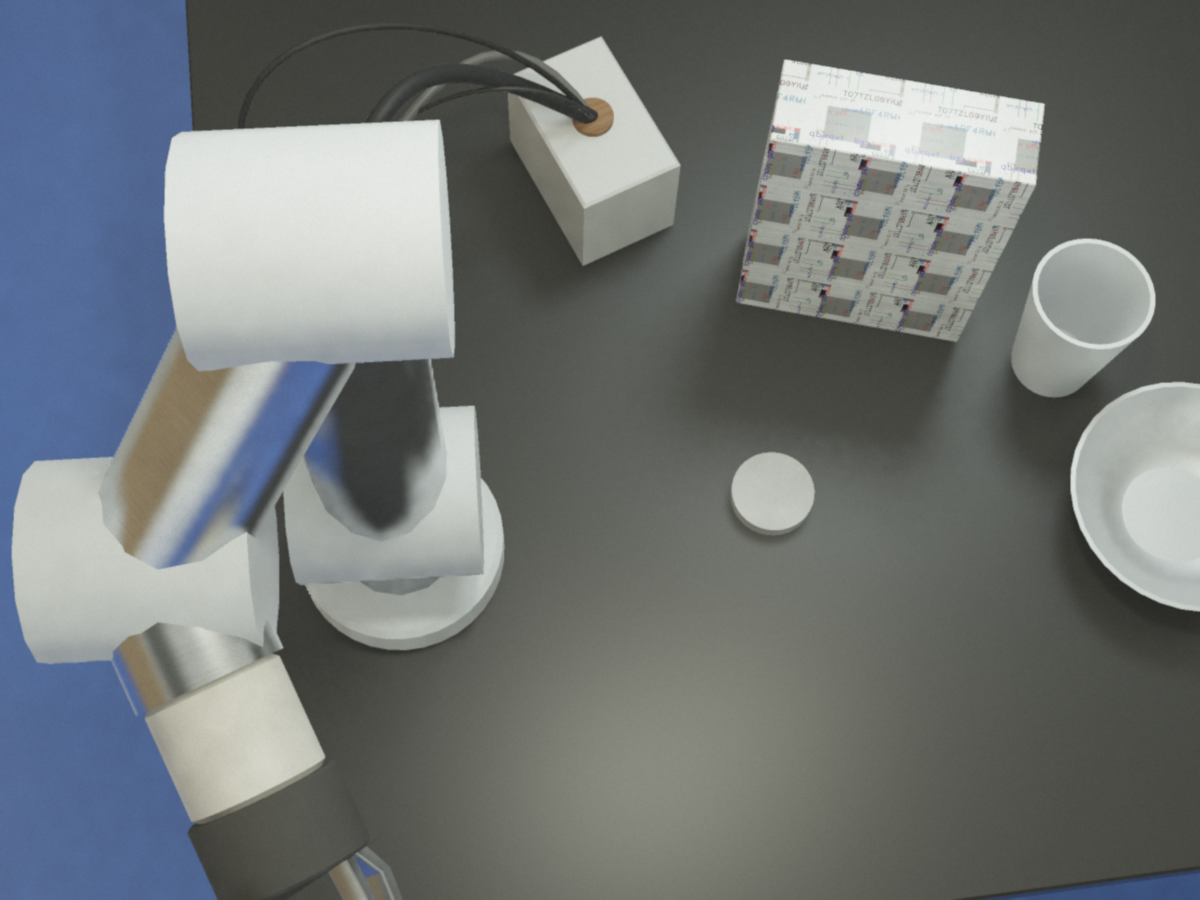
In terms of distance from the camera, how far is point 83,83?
219.8 centimetres

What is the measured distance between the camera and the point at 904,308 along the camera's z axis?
1197 millimetres

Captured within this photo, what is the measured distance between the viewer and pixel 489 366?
1215mm

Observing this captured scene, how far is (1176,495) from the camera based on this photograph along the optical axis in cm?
118.6

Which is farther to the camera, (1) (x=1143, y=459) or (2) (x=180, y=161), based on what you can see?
(1) (x=1143, y=459)

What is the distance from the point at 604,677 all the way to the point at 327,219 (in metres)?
0.507

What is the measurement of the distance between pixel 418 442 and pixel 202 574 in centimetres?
13.8

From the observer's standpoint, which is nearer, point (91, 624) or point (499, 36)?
point (91, 624)

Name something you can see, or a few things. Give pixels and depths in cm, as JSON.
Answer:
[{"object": "cup", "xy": [1083, 309], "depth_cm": 120.2}, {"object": "cap", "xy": [772, 493], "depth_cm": 117.3}]

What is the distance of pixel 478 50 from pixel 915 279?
389 mm

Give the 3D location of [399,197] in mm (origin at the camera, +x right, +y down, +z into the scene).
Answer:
(-82, -104, 709)

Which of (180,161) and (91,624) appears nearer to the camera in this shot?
(180,161)

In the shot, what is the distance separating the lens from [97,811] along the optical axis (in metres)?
1.866

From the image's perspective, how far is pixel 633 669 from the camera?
1138 millimetres

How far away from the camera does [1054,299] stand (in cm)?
119.9

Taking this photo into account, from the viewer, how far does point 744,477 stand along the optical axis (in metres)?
1.177

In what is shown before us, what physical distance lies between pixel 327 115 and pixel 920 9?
0.461m

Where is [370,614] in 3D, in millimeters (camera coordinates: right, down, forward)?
(-148, 106, 1112)
